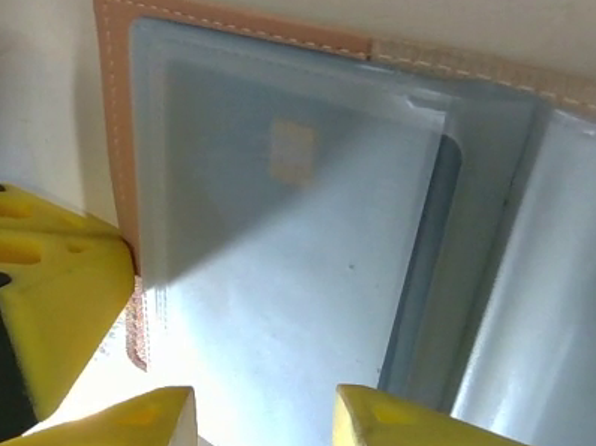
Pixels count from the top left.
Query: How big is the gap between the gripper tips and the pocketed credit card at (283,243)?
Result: From the fingertips, the distance to the pocketed credit card at (283,243) comes to 3.0 cm.
